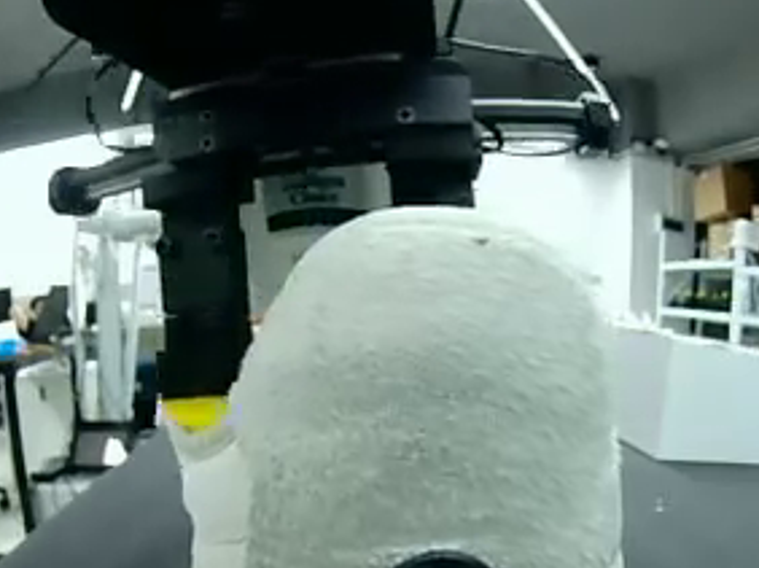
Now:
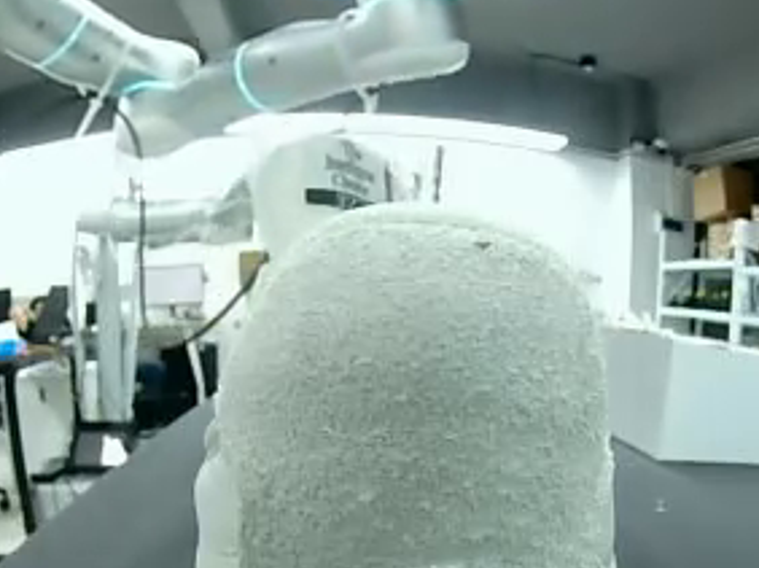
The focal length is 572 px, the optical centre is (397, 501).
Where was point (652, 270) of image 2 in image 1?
[653, 270]
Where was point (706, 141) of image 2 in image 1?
[708, 141]
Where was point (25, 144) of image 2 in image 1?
[24, 143]
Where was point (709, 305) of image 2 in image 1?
[709, 305]
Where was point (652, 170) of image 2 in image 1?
[653, 171]
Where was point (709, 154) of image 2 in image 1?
[710, 155]
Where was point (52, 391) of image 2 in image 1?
[52, 390]
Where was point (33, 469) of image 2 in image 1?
[33, 468]
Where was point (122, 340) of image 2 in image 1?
[122, 339]
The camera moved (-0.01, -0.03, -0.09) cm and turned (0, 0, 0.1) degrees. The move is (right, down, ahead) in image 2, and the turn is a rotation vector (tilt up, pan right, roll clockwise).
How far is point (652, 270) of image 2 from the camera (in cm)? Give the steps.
Match in image 1: (653, 270)
Lens distortion: too large to triangulate
Estimated depth ≈ 449.6 cm
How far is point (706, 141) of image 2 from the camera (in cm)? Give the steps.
Match in image 1: (708, 141)
Lens distortion: too large to triangulate
Estimated depth ≈ 362.8 cm
